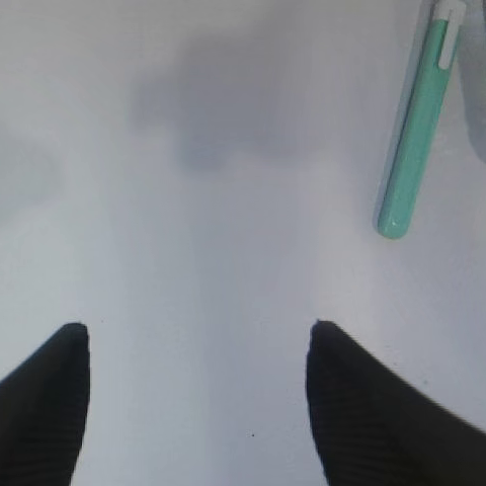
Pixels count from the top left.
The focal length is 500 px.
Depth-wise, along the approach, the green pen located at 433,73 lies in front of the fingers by 17.5 cm.
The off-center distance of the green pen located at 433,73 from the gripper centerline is 12.3 cm right.
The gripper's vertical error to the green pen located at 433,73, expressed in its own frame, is 5.6 cm up.
